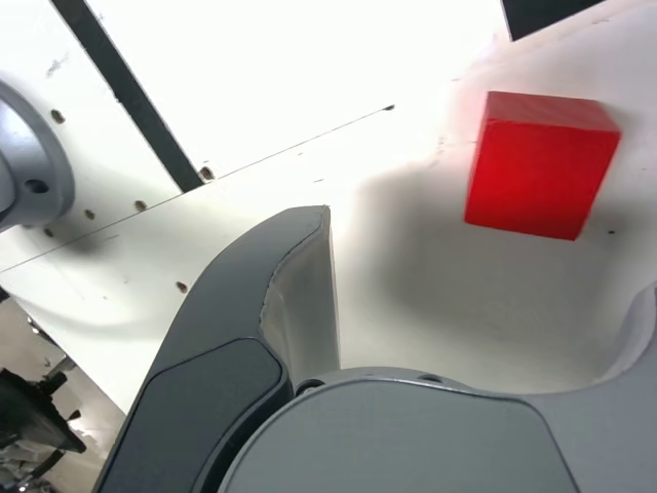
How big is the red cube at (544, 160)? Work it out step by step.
True span ~ 5.3 cm
Opposite edges: (532, 233), (555, 96)
Span in pixels = sqrt((555 - 532)**2 + (233 - 96)**2) = 139 px
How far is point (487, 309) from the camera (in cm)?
21.9
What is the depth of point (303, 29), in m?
0.17
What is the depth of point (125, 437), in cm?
6.2
